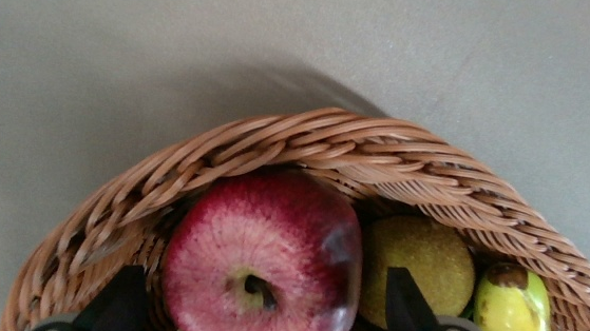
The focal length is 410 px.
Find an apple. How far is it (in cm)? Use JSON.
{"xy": [261, 278], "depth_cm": 14.1}
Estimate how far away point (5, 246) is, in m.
0.208
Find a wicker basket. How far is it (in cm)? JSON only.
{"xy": [385, 162], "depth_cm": 15.3}
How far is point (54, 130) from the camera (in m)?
0.192
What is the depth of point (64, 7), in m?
0.176
